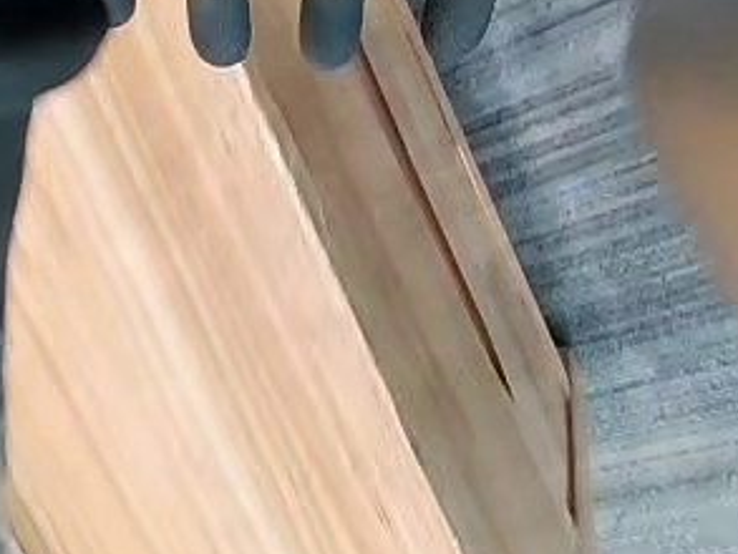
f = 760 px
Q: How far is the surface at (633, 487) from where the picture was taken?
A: It's 0.830 meters away.
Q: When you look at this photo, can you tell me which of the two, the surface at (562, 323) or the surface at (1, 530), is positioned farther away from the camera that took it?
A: The farther one is the surface at (562, 323).
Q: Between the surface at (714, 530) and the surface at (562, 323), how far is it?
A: I'd say 0.278 meters.
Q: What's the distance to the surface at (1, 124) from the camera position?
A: About 0.055 meters.
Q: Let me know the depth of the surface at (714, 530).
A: 0.843 meters or so.
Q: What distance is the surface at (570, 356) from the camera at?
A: I'd say 0.772 meters.
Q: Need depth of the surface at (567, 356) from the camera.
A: About 0.770 meters from the camera.
